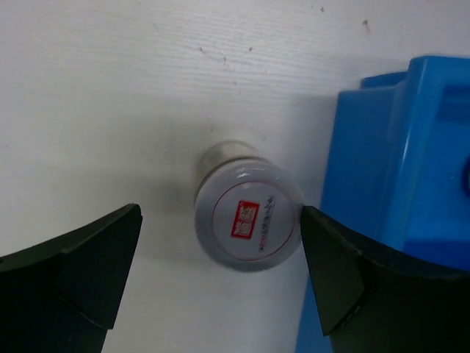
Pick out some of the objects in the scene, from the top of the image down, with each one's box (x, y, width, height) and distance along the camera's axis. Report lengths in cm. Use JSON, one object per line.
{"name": "blue plastic bin", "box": [296, 57, 174, 296], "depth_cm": 13.3}
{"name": "white bottle", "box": [195, 141, 108, 130], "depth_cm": 14.7}

